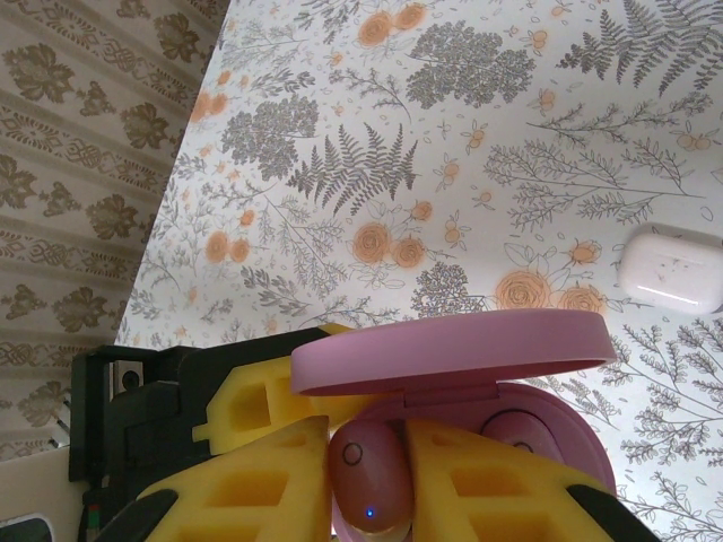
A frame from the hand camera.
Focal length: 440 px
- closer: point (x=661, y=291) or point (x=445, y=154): point (x=661, y=291)
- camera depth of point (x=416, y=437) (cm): 8
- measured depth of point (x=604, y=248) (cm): 32
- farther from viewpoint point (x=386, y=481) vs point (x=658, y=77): point (x=658, y=77)
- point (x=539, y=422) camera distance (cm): 10
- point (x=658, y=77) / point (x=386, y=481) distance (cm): 37
